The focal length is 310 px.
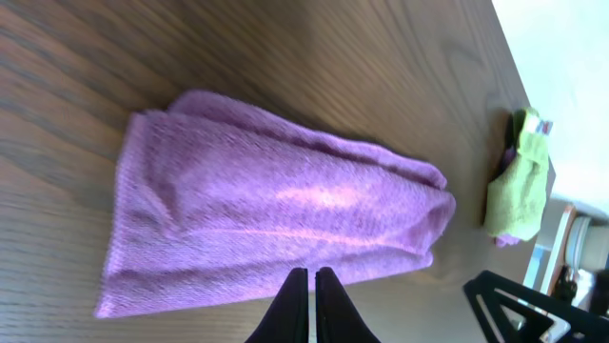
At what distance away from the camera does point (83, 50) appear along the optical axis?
12.9 cm

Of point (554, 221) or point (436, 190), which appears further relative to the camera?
point (554, 221)

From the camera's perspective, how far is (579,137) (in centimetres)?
60.8

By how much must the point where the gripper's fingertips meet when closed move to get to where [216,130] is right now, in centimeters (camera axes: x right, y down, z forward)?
(-4.6, -5.5, 6.4)

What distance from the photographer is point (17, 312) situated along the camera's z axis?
0.132 meters

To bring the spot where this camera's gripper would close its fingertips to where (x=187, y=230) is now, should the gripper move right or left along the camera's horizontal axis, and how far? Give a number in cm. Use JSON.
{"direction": "left", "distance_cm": 6.1}

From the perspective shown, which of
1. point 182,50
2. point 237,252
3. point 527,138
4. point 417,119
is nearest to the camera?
point 182,50

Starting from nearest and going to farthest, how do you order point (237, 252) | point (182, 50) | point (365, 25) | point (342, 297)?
point (342, 297) → point (182, 50) → point (237, 252) → point (365, 25)

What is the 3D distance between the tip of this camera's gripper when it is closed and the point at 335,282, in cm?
1.7

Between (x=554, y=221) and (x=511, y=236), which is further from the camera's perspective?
(x=554, y=221)

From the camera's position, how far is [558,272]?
1.025 m

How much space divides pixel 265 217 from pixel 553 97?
57.1cm

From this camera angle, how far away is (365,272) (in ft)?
0.912

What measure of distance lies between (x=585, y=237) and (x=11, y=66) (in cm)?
140.7

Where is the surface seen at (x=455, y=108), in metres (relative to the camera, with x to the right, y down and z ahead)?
(0.172, -0.074, 0.357)

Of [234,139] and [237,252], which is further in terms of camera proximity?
[237,252]

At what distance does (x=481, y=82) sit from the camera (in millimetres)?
391

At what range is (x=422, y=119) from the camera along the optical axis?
315mm

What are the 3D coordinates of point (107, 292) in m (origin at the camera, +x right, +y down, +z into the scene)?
(-0.096, 0.058, 0.147)

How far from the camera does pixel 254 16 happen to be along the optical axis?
6.94 inches

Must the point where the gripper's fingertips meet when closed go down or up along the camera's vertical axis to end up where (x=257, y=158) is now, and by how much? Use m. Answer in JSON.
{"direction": "up", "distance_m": 0.041}

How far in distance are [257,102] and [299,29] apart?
0.183 feet

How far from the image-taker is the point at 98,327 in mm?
154

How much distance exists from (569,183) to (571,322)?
2.705ft

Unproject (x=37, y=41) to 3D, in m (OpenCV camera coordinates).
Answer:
(-0.106, -0.051, 0.120)

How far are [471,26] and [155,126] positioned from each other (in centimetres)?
35.7

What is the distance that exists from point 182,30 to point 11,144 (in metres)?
0.087
